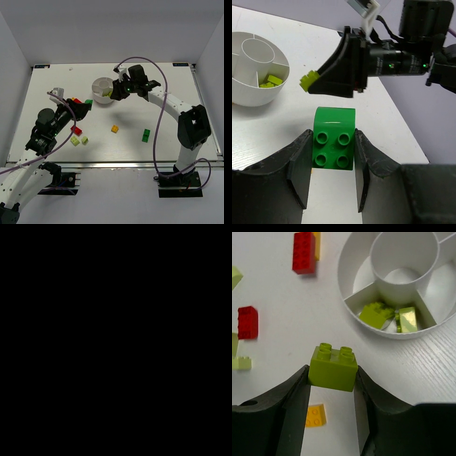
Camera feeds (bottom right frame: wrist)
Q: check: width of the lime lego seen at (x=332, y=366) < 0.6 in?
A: no
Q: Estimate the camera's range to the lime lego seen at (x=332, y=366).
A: about 5 in
